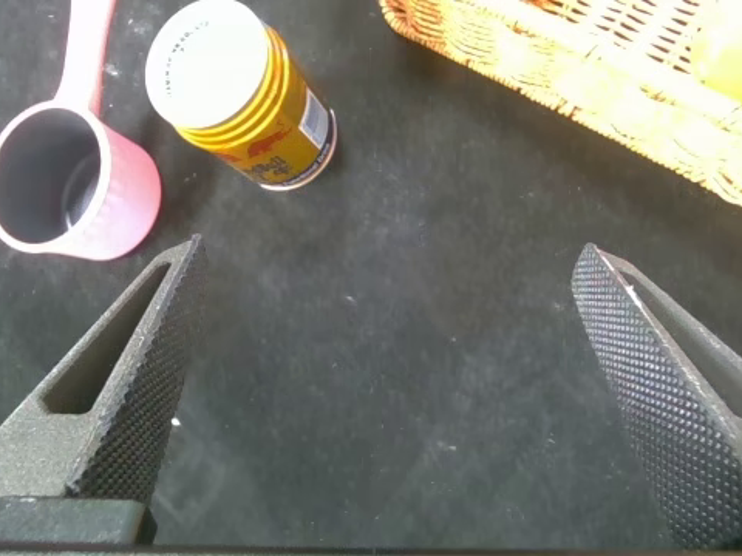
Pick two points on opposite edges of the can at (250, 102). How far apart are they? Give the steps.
Physical span ≈ 10.2 cm
Opposite edges: (162, 29), (325, 164)
Span in the image = sqrt((325 - 162)^2 + (164 - 29)^2) = 212 px
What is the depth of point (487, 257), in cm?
26.1
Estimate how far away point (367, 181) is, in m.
0.284
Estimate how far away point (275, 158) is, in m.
0.252
